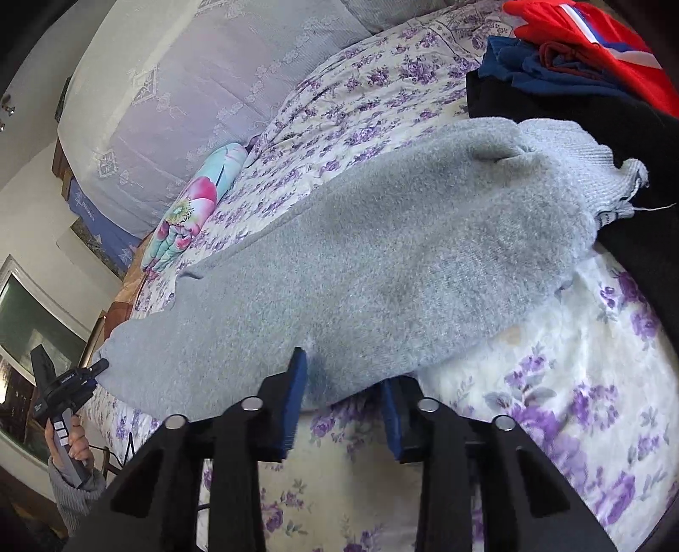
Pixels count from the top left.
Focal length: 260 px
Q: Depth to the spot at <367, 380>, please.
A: around 10.0 cm
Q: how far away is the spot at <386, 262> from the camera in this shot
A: around 13.2 cm
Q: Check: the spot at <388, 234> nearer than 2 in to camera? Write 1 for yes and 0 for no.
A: 0
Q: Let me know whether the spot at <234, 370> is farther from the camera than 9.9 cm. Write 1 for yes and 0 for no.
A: 1
